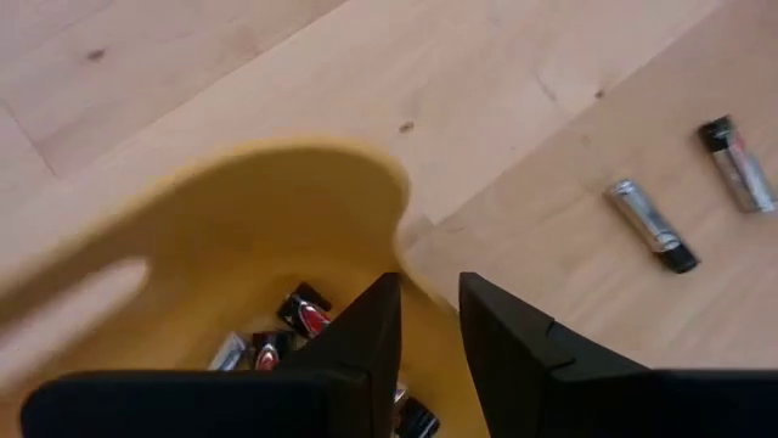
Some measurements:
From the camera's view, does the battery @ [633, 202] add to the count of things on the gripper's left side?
no

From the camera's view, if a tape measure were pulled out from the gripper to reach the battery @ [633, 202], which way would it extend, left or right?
right

